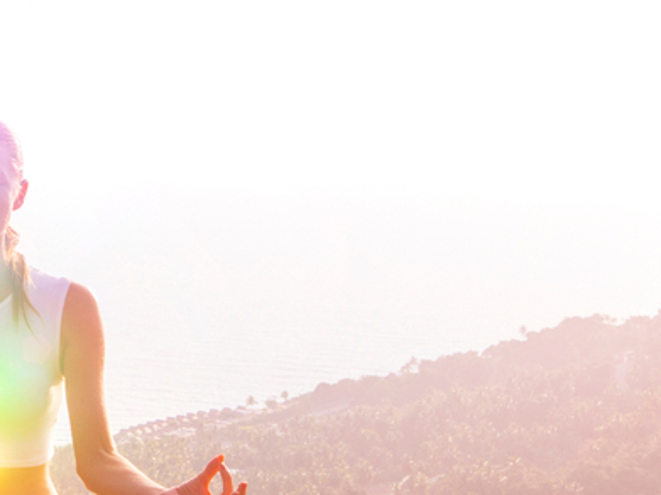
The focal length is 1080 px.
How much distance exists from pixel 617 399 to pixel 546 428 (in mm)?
5867

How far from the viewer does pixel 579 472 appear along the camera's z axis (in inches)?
2189

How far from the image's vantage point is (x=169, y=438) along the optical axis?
215 feet

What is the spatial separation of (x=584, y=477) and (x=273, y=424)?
3003 cm

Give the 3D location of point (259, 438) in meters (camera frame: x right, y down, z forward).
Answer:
(-4.54, 11.89, 67.62)

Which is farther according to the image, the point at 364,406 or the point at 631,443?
the point at 364,406

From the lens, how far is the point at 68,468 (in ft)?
201

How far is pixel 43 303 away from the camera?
10.8 feet

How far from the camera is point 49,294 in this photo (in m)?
3.30

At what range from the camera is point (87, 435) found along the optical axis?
3.24 metres

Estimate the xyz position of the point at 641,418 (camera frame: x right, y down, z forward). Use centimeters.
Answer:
(1761, 972, 6399)

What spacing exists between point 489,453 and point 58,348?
2463 inches

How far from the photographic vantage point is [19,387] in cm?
325

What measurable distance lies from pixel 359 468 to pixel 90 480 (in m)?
60.8

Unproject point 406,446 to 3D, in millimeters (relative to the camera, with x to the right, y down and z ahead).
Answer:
(4539, 12257, 67690)

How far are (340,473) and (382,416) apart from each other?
14263 mm

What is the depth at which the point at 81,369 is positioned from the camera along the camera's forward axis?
10.8 feet

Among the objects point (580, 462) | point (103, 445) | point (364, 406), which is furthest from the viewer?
point (364, 406)

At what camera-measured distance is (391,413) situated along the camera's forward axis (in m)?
73.1

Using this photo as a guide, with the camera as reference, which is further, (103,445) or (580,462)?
(580,462)

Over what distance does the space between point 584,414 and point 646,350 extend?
14385 mm

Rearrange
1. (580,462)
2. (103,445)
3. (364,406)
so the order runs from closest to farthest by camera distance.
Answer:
(103,445), (580,462), (364,406)

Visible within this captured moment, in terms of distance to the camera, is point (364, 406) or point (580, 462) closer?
point (580, 462)
